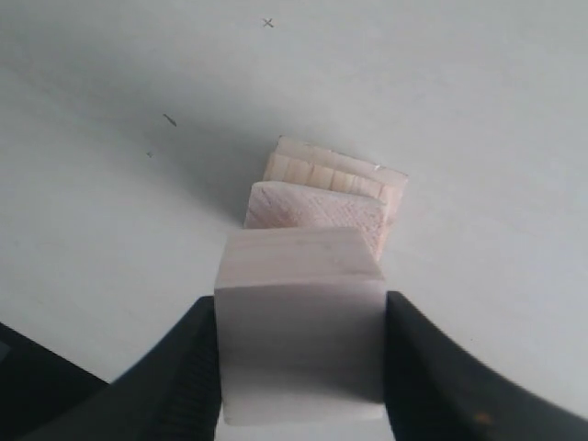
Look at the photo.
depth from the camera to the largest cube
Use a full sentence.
From the lens, the largest cube is about 10.9 centimetres away.
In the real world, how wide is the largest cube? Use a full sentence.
To grasp the largest cube, the gripper must open about 4.0 centimetres.
